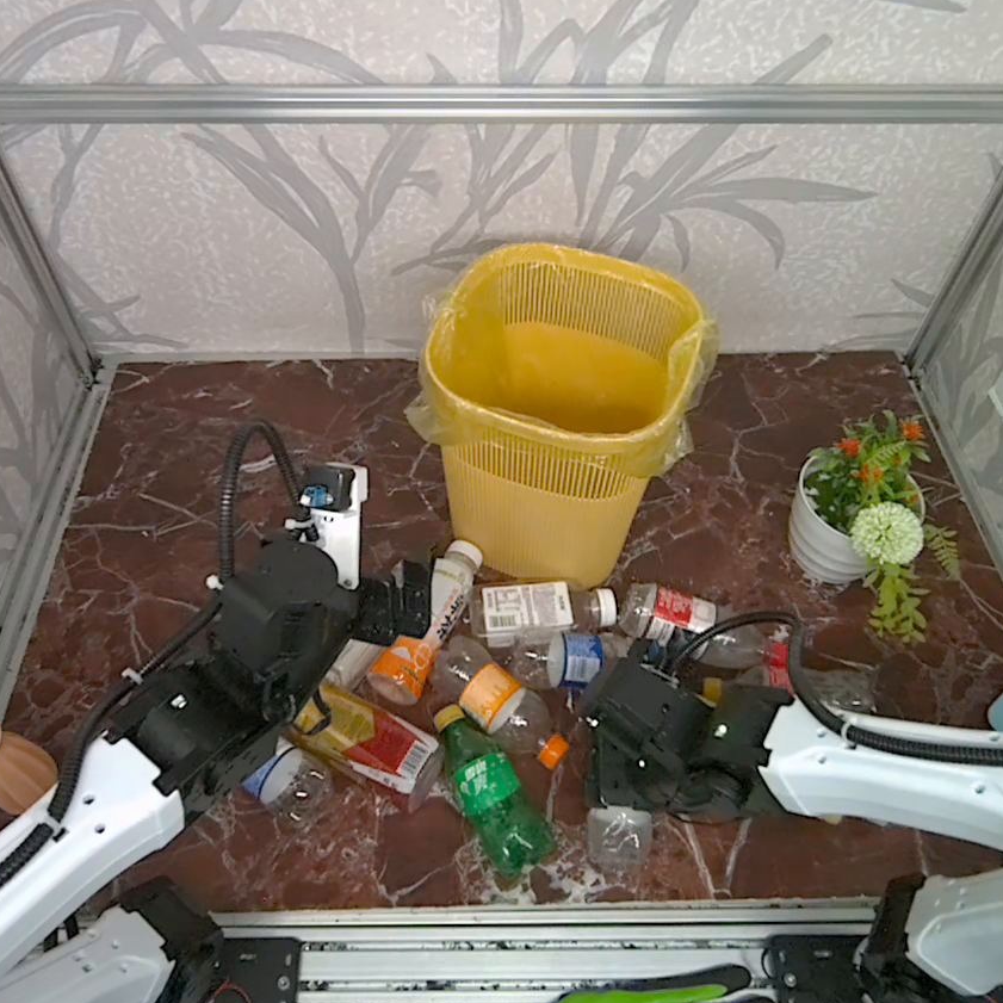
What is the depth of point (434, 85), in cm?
96.4
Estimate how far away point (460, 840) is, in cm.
83.2
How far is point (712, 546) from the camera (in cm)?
104.4
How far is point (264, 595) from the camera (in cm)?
54.0
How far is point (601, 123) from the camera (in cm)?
101.0
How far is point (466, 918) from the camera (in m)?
0.80
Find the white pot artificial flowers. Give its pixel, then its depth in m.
(859, 503), 0.905 m
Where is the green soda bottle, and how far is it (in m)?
(512, 830), 0.835 m
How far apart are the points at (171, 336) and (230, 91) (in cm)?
40.0
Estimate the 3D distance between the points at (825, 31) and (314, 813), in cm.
94.9
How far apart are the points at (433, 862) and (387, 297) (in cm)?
69.8
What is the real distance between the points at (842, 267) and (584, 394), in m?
0.42
